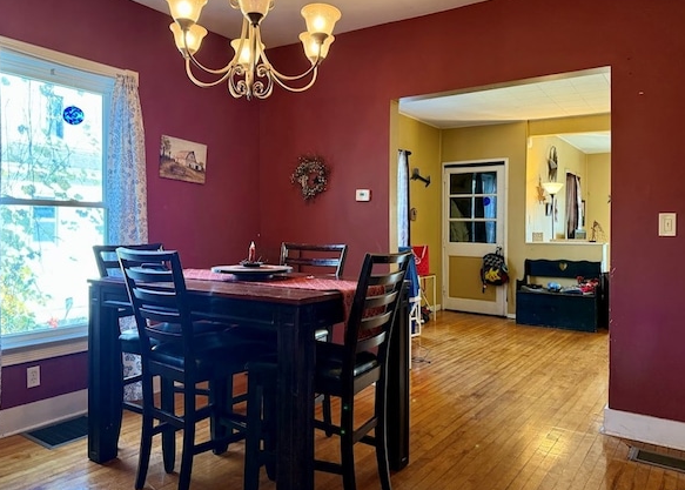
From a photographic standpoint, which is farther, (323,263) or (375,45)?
(375,45)

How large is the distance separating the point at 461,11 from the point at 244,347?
2700mm

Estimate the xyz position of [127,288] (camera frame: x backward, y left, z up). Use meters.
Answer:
(-2.20, 0.92, -0.19)

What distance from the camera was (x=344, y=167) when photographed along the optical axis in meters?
4.11

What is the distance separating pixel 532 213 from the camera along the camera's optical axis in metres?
6.90

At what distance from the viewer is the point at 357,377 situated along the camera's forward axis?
2026 millimetres

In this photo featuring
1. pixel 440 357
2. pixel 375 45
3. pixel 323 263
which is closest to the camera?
pixel 323 263

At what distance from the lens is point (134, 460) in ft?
8.35

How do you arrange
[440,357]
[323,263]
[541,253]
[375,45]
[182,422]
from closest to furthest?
[182,422], [323,263], [375,45], [440,357], [541,253]

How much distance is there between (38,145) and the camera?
303 cm

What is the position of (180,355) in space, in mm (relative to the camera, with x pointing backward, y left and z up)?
(-2161, 679, -462)

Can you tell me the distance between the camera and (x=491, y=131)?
22.5 ft

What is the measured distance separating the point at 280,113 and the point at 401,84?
1154 mm

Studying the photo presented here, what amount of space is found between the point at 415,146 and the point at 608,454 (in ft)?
15.0

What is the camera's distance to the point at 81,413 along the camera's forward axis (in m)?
3.18

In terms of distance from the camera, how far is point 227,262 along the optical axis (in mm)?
4252

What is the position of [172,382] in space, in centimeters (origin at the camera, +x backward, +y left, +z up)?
(-244, 81, -65)

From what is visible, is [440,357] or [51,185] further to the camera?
[440,357]

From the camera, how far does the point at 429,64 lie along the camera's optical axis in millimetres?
3675

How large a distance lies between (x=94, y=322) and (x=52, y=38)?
1735 mm

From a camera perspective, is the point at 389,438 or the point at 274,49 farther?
the point at 274,49

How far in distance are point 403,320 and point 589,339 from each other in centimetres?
382

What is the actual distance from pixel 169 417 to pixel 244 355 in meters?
0.40
